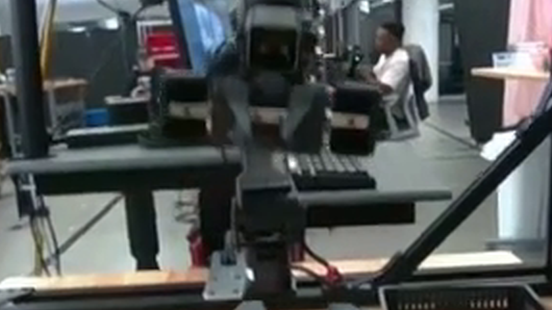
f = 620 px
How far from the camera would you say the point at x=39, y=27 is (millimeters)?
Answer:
1184
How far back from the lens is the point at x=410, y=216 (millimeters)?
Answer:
1082
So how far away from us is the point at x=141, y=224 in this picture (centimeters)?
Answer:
288.7
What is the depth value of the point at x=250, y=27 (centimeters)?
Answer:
53.3
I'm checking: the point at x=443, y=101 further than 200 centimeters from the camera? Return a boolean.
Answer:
True
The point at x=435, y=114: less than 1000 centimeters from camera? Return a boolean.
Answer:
True
